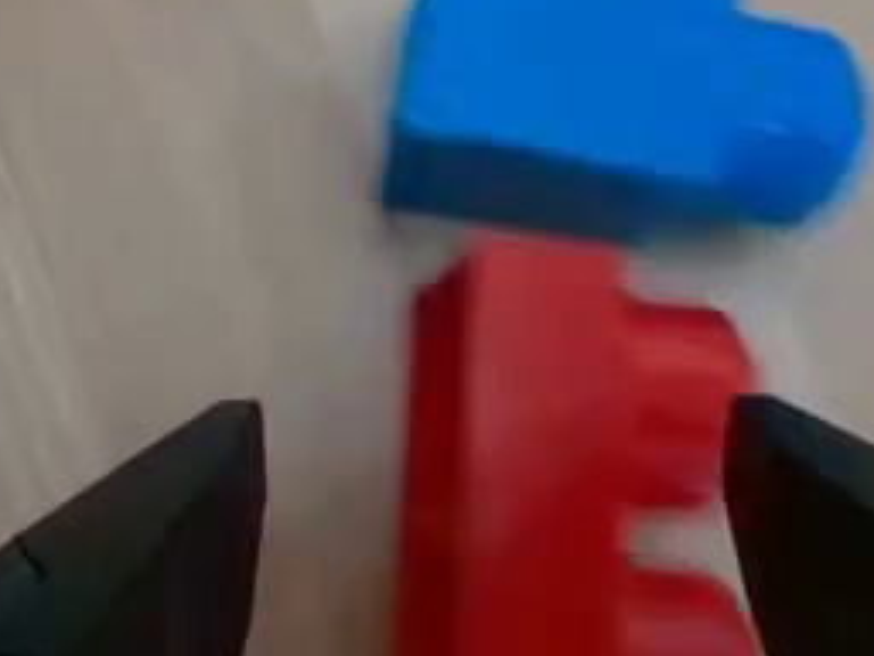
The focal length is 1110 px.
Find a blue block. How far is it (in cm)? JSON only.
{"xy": [605, 100], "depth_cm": 12.7}
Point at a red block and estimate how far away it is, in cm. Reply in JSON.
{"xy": [571, 524], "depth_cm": 11.6}
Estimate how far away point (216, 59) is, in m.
0.159
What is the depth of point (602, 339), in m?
0.121
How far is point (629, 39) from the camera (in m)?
0.130
